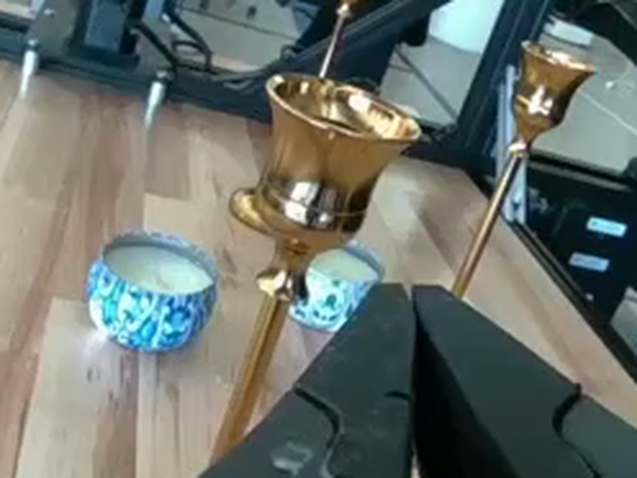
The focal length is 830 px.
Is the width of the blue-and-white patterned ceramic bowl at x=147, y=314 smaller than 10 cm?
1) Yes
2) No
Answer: 1
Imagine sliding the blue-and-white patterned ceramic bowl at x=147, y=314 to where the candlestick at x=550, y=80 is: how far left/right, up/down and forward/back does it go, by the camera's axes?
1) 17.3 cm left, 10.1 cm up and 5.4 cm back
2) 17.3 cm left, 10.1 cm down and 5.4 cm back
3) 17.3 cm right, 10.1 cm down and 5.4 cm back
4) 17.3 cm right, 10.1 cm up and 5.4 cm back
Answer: 4
